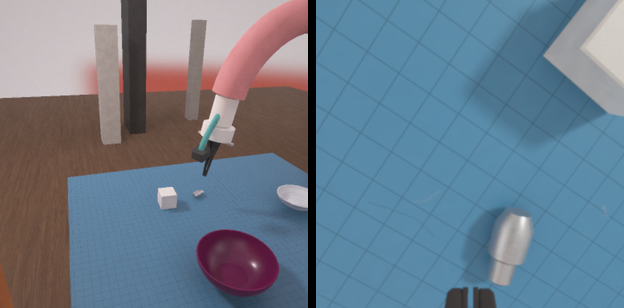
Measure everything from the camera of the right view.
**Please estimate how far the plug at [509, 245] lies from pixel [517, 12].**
approx. 101 millimeters

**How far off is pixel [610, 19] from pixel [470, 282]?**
approx. 132 millimeters

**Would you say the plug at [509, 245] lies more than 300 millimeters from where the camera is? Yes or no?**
no

